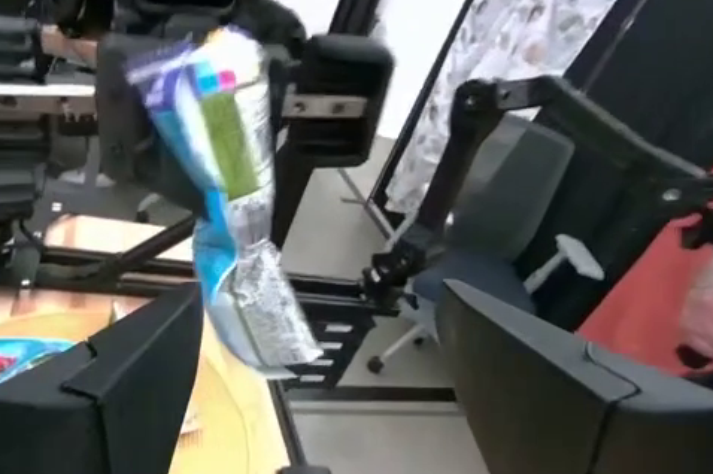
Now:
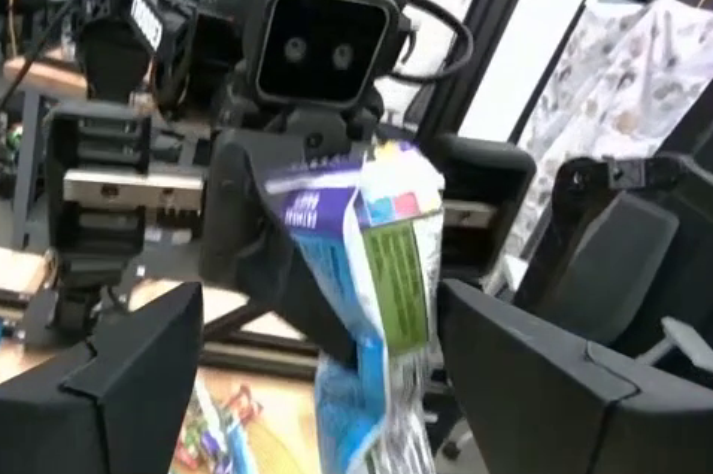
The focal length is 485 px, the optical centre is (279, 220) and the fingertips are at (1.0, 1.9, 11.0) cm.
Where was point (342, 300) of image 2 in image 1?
[189, 162]
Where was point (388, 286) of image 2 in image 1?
[221, 144]
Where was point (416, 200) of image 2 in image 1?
[240, 72]
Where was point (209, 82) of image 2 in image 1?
out of view
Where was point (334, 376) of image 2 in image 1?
[199, 229]
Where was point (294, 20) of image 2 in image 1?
out of view
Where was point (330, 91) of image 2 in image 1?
out of view
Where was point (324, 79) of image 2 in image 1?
out of view
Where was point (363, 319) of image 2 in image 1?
[205, 174]
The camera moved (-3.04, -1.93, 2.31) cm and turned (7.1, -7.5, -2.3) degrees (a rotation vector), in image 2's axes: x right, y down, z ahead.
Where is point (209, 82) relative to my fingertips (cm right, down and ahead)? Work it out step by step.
In image 1: out of view, so can't triangulate
Estimated depth ≈ 26.6 cm
Right of the camera = (x − centre x) × depth ÷ focal length = (209 − 279) × 26.6 ÷ 485 = -3.8 cm
Down from the camera = (y − centre y) × depth ÷ focal length = (82 − 220) × 26.6 ÷ 485 = -7.6 cm
Offset = (right, down, depth) − fingertips = (-3.8, -7.6, 26.6) − (1.0, 1.9, 11.0) = (-4.8, -9.5, 15.6) cm
Between the fingers? no
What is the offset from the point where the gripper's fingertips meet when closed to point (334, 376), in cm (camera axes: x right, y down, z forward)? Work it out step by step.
In image 1: (199, 229)
Lens distortion: small
Corrected for the turn = (199, 229) rotated by (-7.1, 7.5, 2.3) degrees = (261, 287)
Shift in y = 287 − 376 = -89 px
Pixels from centre = 287 − 220 = 67 px
Depth = (focal length × move down − pixels from centre × move ahead) ÷ shift = (485 × (-1.93) − 67 × 2.31) ÷ (-89) = (-936.05 − 154.77) ÷ (-89) = -1090.82 ÷ (-89) = 12.3 cm
Right of the camera = (x − centre x) × depth ÷ focal length = (334 − 279) × 12.3 ÷ 485 = 1.4 cm
Down from the camera = (y − centre y) × depth ÷ focal length = (376 − 220) × 12.3 ÷ 485 = 4.0 cm
Offset = (right, down, depth) − fingertips = (1.4, 4.0, 12.3) − (1.0, 1.9, 11.0) = (0.4, 2.1, 1.3) cm
Between the fingers? no
